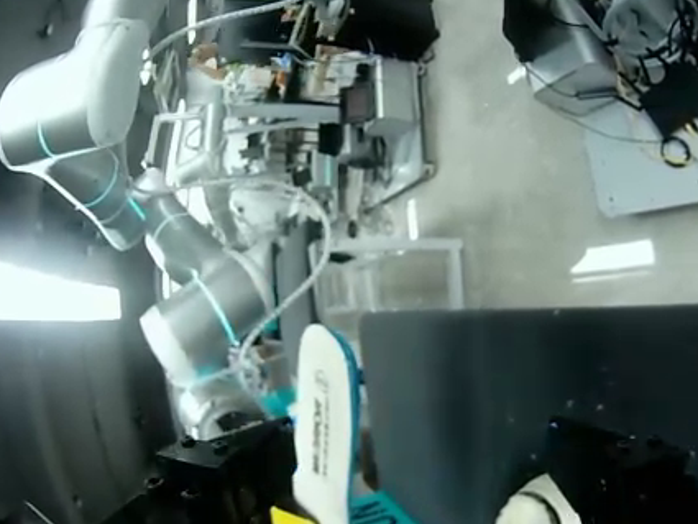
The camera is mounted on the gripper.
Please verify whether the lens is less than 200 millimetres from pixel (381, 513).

no

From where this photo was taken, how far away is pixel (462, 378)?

383 millimetres

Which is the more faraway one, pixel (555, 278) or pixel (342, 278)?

pixel (342, 278)

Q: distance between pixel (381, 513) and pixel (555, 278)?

936 millimetres

